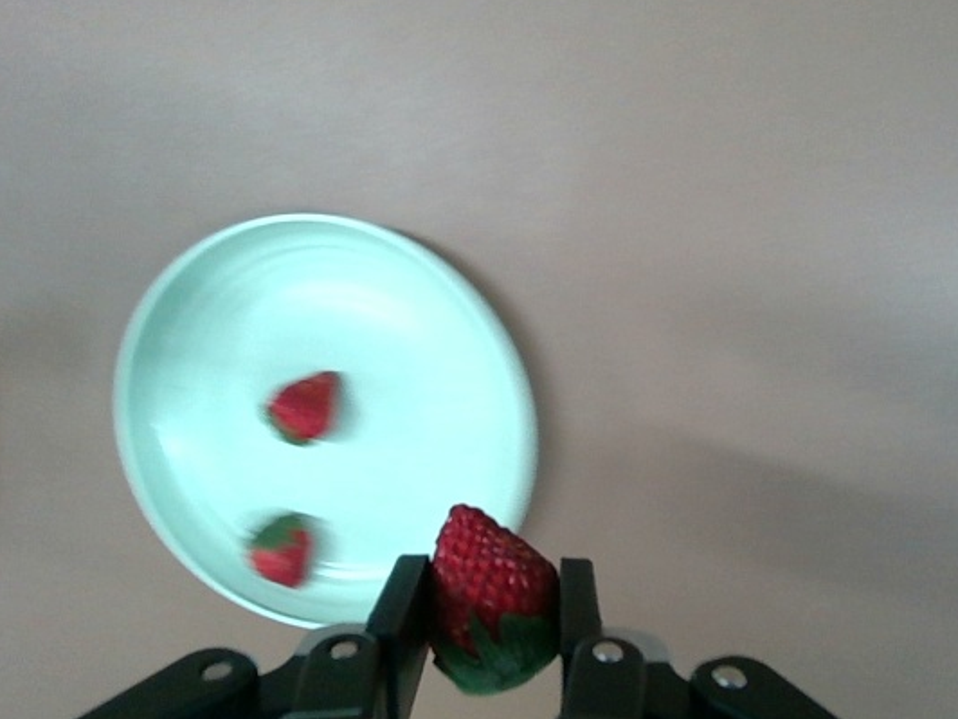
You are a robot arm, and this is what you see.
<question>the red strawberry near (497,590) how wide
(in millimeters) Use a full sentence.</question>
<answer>The red strawberry near (497,590) has a width of 25 mm.</answer>
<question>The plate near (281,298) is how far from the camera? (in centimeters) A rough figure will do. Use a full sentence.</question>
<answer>Along the camera's viewing axis, the plate near (281,298) is 33 cm out.</answer>
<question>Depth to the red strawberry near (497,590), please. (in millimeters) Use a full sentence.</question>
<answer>The red strawberry near (497,590) appears at a camera distance of 141 mm.</answer>
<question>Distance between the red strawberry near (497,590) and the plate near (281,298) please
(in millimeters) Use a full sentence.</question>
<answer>The actual distance between the red strawberry near (497,590) and the plate near (281,298) is close to 234 mm.</answer>
